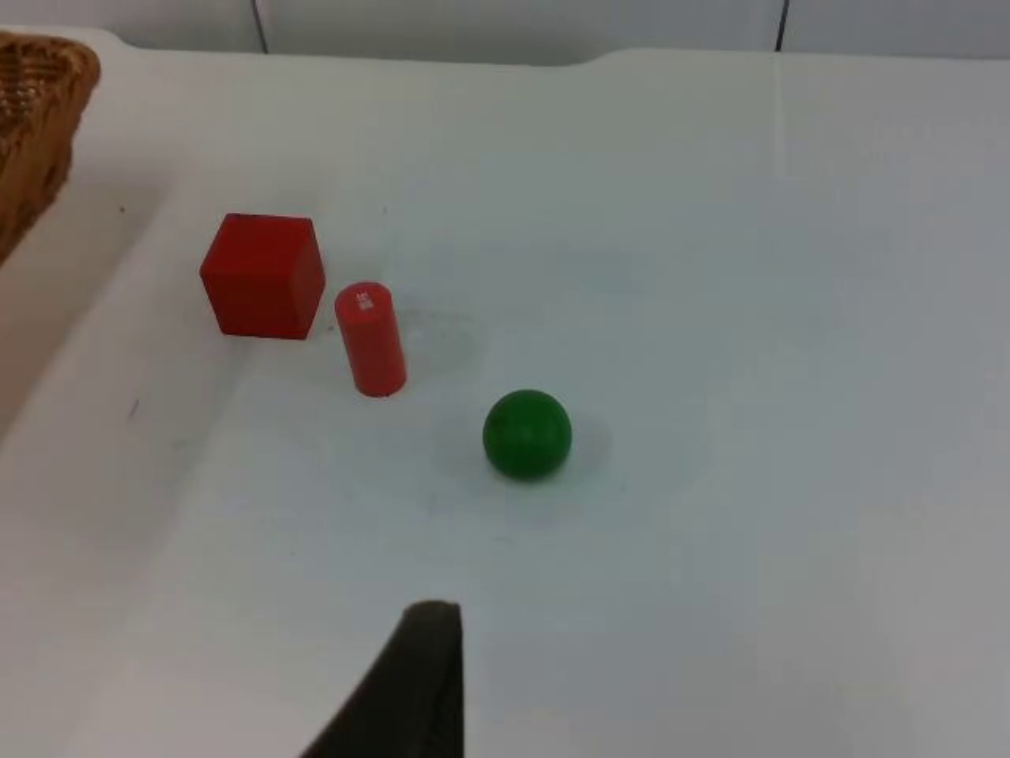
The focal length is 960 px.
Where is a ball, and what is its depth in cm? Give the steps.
Pixel: (527, 427)
Opposite edges: (527, 389), (527, 479)
Span in pixels = 479 − 389 = 90 px
Physical span ≈ 4.3 cm
Depth = focal length × physical span ÷ span in pixels = 960 × 4.3 ÷ 90 = 45.9 cm
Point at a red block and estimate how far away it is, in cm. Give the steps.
Pixel: (261, 272)
Opposite edges: (200, 272), (323, 280)
Span in pixels = √((323 − 200)² + (280 − 272)²) = 123 px
Physical span ≈ 7.0 cm
Depth = focal length × physical span ÷ span in pixels = 960 × 7.0 ÷ 123 = 54.6 cm
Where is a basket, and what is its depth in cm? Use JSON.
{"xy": [48, 71], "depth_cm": 52.3}
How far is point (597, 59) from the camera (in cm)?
70.6
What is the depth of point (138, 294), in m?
0.564
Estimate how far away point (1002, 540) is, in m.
0.430
